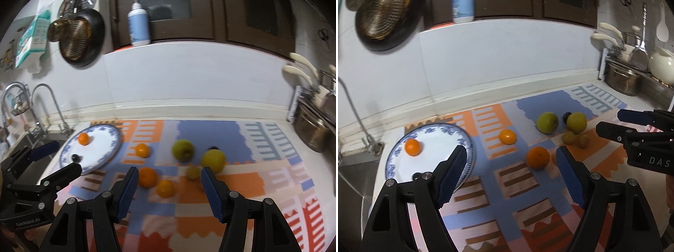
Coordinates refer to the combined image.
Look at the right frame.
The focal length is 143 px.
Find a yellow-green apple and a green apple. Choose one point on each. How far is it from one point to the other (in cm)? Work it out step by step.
Yellow-green apple: pixel (576, 122), depth ~ 28.6 cm
Green apple: pixel (547, 122), depth ~ 29.0 cm
Difference across the image ~ 6.7 cm
Depth difference = 29.0 - 28.6 = 0.4 cm
Total distance = sqrt(difference across the image**2 + depth difference**2) = sqrt(6.7**2 + 0.4**2) = 6.7 cm
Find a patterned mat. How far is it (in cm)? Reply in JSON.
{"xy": [503, 198], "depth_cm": 19.0}
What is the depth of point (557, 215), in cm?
15.8
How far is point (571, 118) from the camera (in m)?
0.296
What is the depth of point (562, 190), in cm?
19.4
